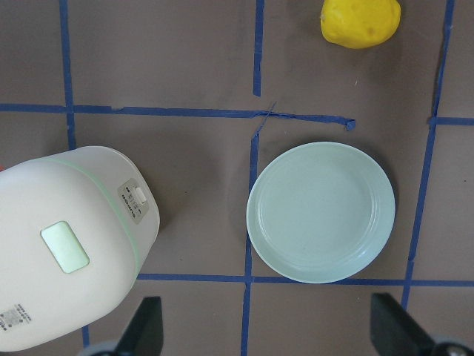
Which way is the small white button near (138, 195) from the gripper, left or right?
Left
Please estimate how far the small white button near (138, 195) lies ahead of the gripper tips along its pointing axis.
0.237 m
